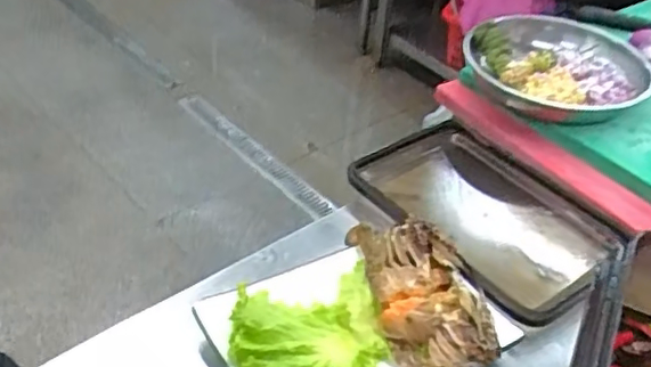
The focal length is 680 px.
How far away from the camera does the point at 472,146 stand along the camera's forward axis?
87.0 cm

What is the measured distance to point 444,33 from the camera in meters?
2.416

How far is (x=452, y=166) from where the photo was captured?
2.785 feet

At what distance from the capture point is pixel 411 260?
0.655 meters

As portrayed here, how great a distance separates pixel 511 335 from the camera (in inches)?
24.67

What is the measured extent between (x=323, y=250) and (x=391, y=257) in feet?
0.245

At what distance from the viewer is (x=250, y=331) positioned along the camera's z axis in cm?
58.1

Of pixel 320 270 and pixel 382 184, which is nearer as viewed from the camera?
pixel 320 270

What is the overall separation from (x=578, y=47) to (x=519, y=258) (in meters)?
0.349

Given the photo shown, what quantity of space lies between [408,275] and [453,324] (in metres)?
0.063

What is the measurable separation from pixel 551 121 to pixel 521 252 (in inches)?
7.32

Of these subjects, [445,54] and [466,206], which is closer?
[466,206]

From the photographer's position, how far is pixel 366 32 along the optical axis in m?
2.652

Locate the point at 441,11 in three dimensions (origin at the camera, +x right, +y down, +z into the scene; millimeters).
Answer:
(389, -573, 2296)

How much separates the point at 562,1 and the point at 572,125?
1.207m

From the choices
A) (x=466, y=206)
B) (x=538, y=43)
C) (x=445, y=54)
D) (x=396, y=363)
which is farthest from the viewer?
(x=445, y=54)

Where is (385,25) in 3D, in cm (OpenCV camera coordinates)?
(22.3, -58.1, 252.9)

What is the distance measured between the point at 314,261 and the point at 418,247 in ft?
0.345

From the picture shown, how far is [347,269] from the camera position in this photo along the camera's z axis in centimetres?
66.8

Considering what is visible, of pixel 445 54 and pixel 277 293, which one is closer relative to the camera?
pixel 277 293

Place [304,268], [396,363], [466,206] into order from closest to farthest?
[396,363] < [304,268] < [466,206]

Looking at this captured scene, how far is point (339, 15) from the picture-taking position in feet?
9.087

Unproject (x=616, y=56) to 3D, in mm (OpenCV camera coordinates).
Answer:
(396, -173, 933)
